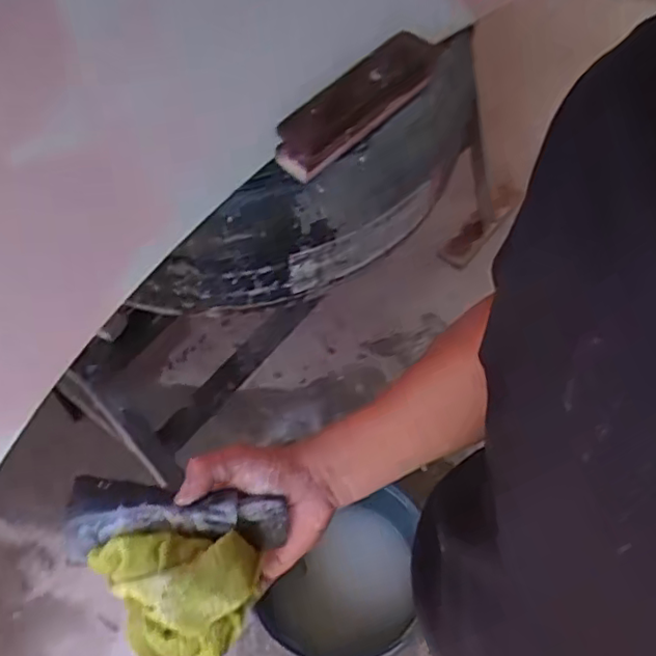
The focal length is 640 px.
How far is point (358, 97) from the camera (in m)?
0.786
